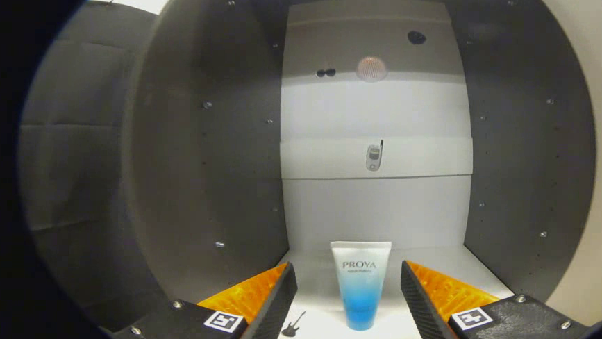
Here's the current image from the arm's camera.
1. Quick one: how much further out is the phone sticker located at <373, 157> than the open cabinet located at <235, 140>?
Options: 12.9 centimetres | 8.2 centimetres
8.2 centimetres
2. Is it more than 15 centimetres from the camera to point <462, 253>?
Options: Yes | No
Yes
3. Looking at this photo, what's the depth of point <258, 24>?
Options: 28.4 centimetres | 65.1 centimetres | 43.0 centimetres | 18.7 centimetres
28.4 centimetres
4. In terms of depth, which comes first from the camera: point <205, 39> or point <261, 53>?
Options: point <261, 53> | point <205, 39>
point <205, 39>
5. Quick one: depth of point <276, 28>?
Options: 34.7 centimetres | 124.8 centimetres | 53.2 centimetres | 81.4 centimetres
34.7 centimetres
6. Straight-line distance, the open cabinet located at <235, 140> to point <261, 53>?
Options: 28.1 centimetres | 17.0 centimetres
17.0 centimetres
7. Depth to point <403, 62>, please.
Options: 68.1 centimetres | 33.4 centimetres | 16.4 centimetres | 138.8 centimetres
33.4 centimetres
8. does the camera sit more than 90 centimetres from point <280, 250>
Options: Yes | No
No
